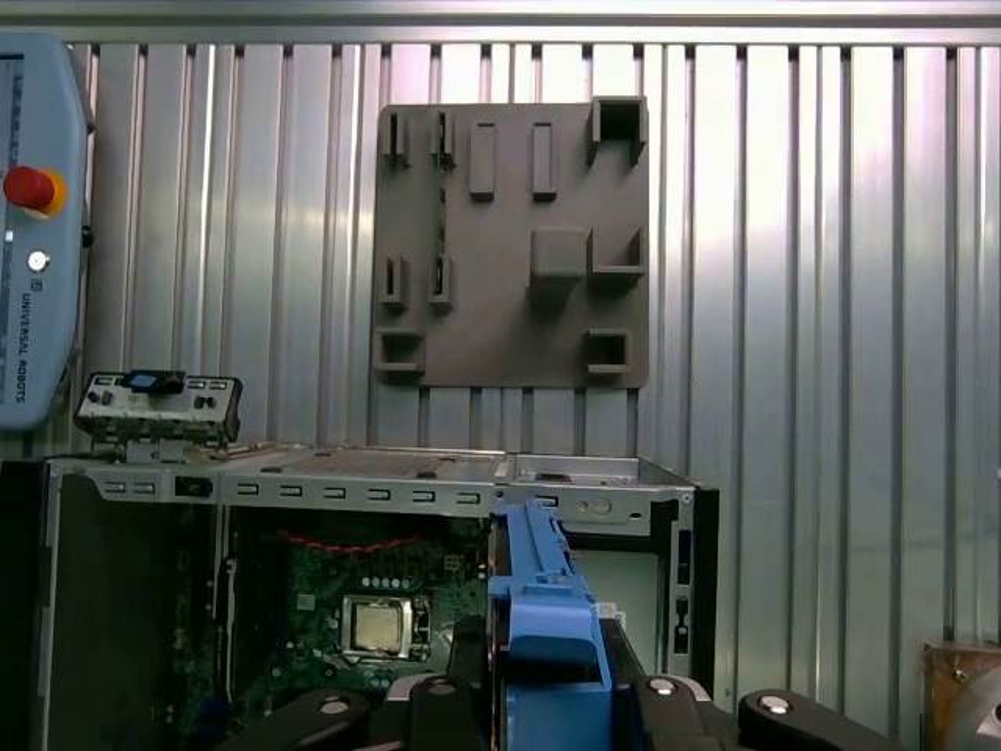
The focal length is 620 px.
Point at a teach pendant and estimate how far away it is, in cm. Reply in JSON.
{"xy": [32, 235], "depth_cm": 44.9}
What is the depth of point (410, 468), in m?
0.340
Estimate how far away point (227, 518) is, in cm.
45.5
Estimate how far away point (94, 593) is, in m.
0.361
